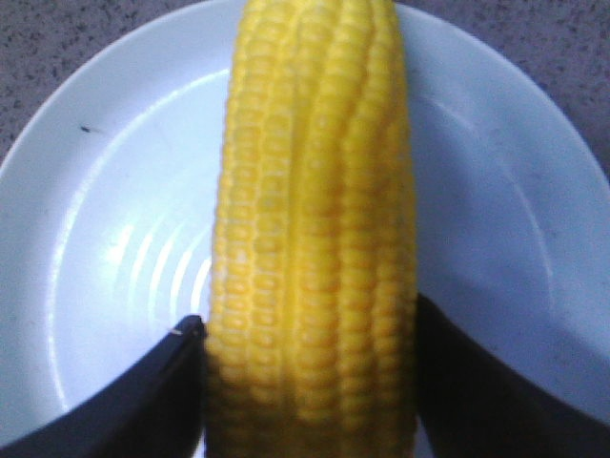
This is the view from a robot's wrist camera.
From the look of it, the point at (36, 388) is 5.7 inches from the camera.
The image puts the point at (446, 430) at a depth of 3.4 inches.
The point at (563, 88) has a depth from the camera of 5.8 inches.
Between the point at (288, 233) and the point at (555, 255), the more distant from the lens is the point at (555, 255).
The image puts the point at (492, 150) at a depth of 5.4 inches.
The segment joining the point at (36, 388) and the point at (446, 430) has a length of 4.8 inches.
